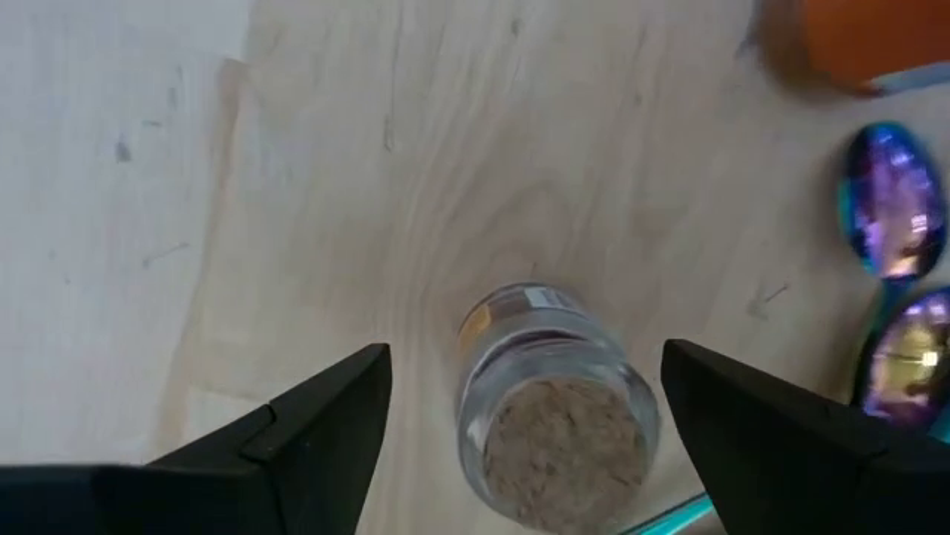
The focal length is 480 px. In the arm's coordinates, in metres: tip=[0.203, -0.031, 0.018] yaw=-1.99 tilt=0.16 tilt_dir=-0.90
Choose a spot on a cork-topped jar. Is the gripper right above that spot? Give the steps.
Cork-topped jar: at (557, 400)
Spot straight below the gripper: (523, 356)
Error right in the image ≈ 0.001 m
Error up in the image ≈ 0.003 m
Image right, in the arm's axes = (cos(yaw), sin(yaw)) = (cos(-1.99), sin(-1.99)) = (-0.407, -0.913)
Image up, in the arm's axes = (-sin(yaw), cos(yaw)) = (0.913, -0.407)
Move = error right × image right + error up × image up = 0.001 × (-0.407, -0.913) + 0.003 × (0.913, -0.407) = (0.002, -0.002) m
Target = tip + move = (0.203, -0.031) + (0.002, -0.002) = (0.205, -0.033) m
Length of the move = √(0.002² + (-0.002)²) = 0.003 m
Lined up (within 0.02 m)? 0.003 < 0.02, so yes
